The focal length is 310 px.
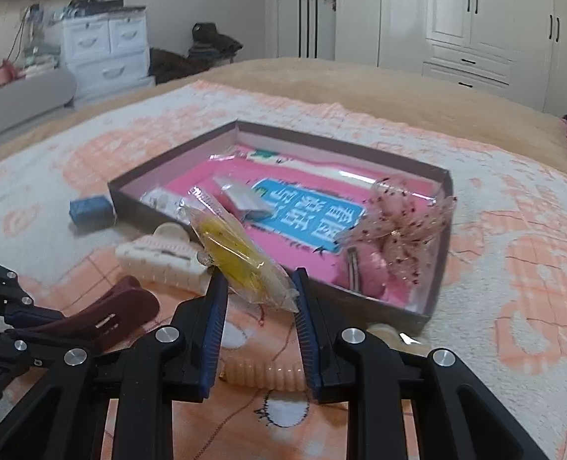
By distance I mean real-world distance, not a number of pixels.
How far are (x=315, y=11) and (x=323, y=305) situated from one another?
3444mm

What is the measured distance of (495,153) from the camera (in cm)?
48.8

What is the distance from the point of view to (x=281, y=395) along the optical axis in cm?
15.7

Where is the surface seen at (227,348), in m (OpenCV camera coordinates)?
(-0.035, 0.076, 0.182)

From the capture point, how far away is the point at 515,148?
543mm

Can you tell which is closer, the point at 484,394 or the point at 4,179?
the point at 484,394

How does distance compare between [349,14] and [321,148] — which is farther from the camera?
[349,14]

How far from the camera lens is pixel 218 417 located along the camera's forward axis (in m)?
0.140

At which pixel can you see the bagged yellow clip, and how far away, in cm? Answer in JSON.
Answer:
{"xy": [237, 258], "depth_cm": 12.6}

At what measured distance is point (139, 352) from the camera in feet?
0.231

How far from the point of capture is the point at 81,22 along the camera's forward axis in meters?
0.981

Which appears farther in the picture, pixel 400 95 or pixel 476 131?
pixel 400 95

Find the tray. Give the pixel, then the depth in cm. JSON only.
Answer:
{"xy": [431, 298], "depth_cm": 18.1}

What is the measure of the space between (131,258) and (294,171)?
0.232 metres

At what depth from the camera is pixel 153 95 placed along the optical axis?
2.340 feet

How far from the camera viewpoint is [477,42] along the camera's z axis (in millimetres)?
1769

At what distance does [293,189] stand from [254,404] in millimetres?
236

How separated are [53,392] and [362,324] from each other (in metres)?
0.170

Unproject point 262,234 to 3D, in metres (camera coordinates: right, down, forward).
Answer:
(-0.018, 0.004, 0.274)
